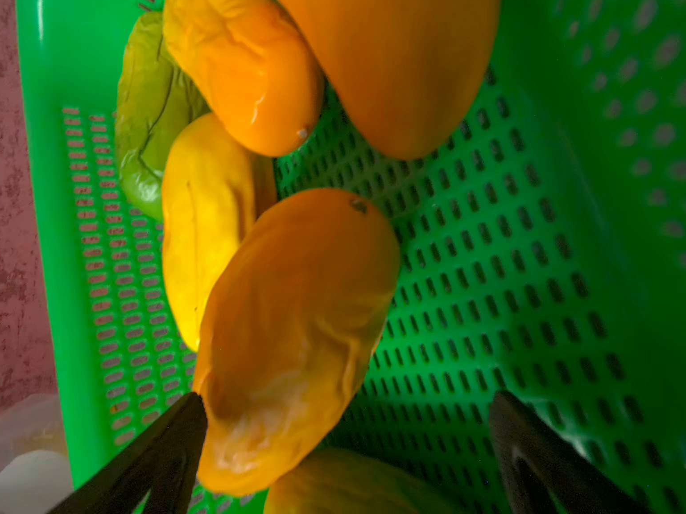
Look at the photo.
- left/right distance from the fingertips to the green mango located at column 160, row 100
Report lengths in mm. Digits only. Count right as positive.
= -106
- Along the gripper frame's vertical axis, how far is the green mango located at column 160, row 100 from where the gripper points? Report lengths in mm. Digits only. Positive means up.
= 78
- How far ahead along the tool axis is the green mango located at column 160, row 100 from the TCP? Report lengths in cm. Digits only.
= 12.1
